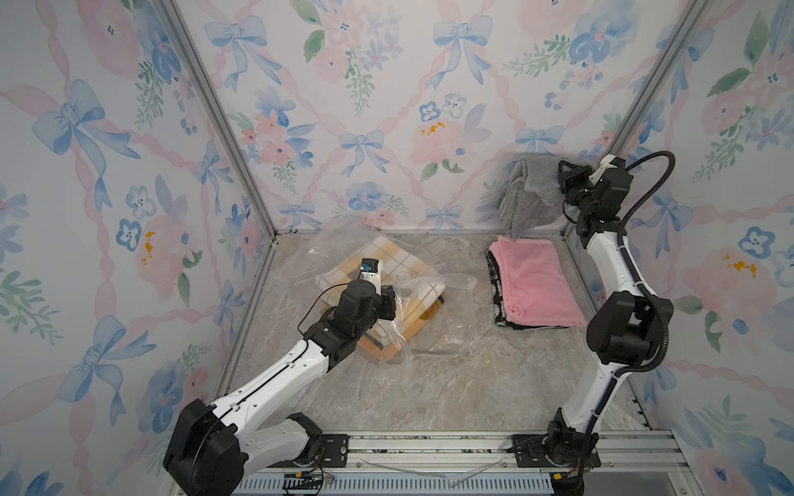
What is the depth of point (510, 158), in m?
1.031
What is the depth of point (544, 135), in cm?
97.0
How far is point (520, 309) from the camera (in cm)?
93.7
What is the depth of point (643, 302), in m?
0.538
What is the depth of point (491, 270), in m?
1.093
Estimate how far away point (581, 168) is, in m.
0.760
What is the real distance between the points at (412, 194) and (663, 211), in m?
0.738
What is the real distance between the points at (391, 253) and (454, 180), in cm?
35.0
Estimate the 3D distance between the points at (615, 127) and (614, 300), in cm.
69.3
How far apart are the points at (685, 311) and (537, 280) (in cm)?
36.7
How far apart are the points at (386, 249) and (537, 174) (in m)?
0.498
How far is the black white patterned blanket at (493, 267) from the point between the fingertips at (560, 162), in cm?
39.2
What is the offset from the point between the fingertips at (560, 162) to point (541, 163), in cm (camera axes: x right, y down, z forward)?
-5.8, 0.6, -1.1
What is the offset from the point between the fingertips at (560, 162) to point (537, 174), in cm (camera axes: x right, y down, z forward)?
-6.8, 3.6, -0.9
